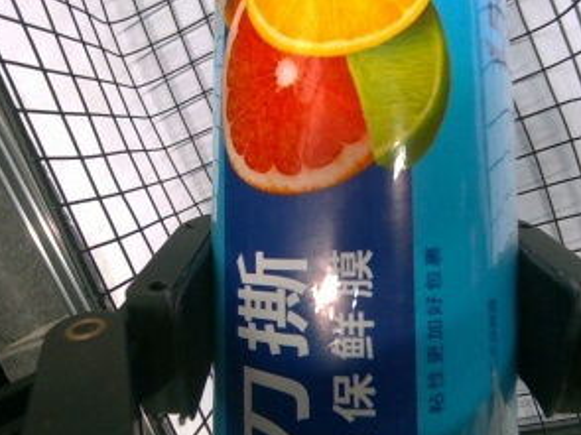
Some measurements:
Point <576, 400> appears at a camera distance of 7 centimeters.
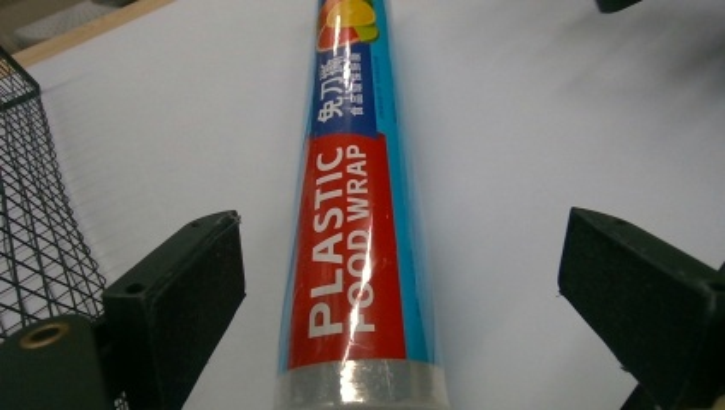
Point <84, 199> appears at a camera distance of 24 centimeters.
